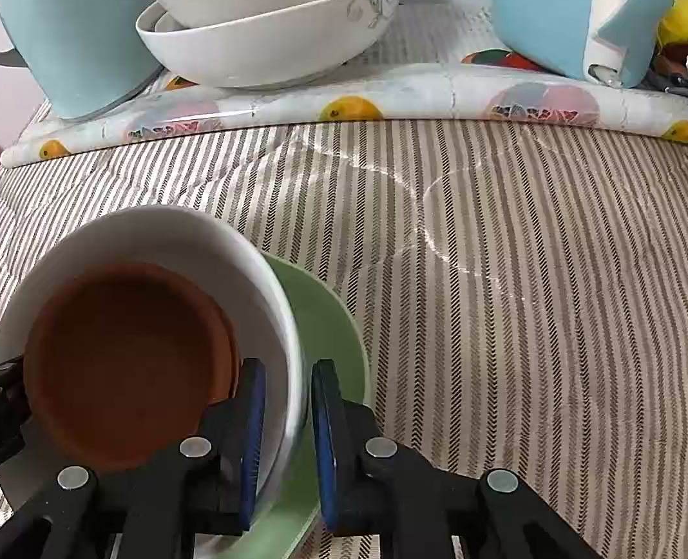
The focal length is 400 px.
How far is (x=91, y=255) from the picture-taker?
0.127 metres

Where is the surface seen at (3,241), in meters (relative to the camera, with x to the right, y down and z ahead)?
(-0.274, -0.030, 0.234)

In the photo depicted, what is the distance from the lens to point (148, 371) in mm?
117

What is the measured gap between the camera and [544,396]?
0.153 m

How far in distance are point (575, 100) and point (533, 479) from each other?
21.3 centimetres

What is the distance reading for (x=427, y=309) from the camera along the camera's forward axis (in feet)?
0.583

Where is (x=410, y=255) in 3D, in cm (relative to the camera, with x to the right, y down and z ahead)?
(3.2, -1.1, 19.1)

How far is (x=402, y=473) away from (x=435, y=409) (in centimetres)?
9.0

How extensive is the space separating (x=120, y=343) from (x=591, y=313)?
0.669 feet

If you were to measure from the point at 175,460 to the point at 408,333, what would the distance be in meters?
0.122

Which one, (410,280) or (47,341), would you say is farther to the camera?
(410,280)

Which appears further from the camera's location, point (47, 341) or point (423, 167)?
point (423, 167)

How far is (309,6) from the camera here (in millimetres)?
171

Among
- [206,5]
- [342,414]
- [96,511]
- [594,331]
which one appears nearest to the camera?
[96,511]

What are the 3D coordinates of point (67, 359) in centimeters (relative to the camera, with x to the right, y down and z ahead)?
(-9.2, 2.8, 10.8)

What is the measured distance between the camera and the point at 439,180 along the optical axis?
0.210 meters

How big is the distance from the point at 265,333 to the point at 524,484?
3.42 inches

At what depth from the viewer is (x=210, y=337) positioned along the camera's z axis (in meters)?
0.119

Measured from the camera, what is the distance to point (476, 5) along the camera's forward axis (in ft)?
1.017

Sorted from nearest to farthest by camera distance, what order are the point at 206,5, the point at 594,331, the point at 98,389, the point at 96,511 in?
the point at 96,511, the point at 98,389, the point at 594,331, the point at 206,5

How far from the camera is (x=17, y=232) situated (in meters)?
0.234

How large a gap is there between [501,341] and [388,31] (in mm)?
270

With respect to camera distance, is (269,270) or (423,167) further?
(423,167)
